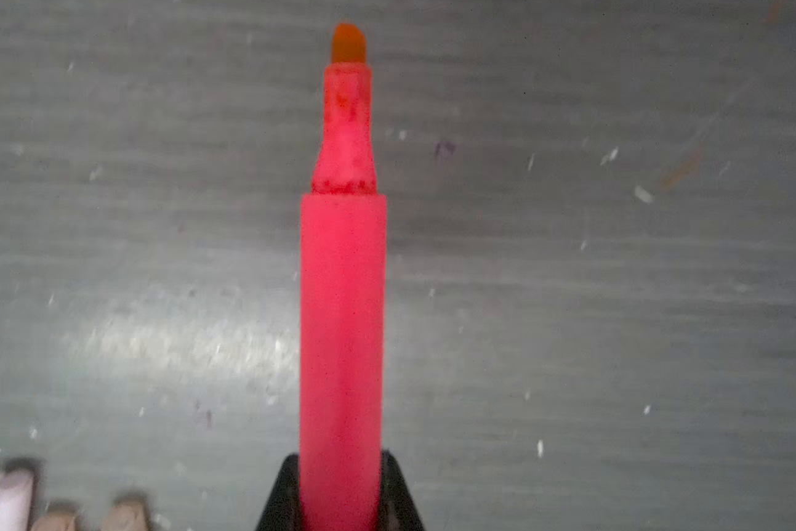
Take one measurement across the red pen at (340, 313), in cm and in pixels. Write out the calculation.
Actual size ≈ 1.4 cm
Edges: (300, 313), (382, 314)
Size in the image = √((382 − 300)² + (314 − 313)²) = 82 px
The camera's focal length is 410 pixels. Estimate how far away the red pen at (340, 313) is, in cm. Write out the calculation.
Depth = focal length × actual size / size in the image = 410 × 1.4 / 82 = 7.0 cm
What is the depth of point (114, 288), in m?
0.15
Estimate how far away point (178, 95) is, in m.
0.13
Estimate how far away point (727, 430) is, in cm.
16.3
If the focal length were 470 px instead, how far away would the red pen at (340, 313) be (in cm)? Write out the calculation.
Depth = focal length × actual size / size in the image = 470 × 1.4 / 82 = 8.0 cm
